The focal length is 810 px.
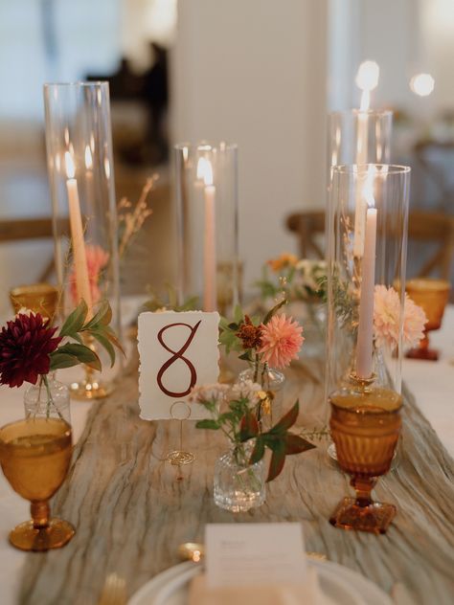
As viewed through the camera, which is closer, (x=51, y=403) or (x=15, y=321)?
(x=15, y=321)

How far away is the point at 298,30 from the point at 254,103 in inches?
13.3

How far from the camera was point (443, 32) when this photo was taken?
28.6ft

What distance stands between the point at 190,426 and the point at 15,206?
4.94 m

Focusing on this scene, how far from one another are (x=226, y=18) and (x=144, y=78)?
15.3ft

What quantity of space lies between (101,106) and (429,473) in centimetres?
87

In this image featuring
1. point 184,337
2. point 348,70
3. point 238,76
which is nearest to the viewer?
point 184,337

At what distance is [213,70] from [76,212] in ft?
6.47

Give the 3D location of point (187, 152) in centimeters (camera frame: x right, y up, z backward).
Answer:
(-7, 28, -150)

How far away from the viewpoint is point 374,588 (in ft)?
2.72

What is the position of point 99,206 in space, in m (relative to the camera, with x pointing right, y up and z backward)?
(-0.24, 0.18, -1.54)

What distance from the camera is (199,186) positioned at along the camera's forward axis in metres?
1.53

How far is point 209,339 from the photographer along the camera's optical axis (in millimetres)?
1119

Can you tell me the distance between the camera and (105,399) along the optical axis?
4.62ft

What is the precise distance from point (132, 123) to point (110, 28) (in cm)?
107

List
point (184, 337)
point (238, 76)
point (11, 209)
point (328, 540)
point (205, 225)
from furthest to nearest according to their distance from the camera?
point (11, 209)
point (238, 76)
point (205, 225)
point (184, 337)
point (328, 540)

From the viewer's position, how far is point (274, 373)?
1155 mm

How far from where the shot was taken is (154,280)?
4.76 meters

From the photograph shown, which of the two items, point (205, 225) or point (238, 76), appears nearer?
point (205, 225)

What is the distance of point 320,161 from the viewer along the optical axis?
3445mm

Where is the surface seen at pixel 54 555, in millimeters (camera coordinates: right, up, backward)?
(-195, -286, -914)

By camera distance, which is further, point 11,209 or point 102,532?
point 11,209

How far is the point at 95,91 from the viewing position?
4.84ft
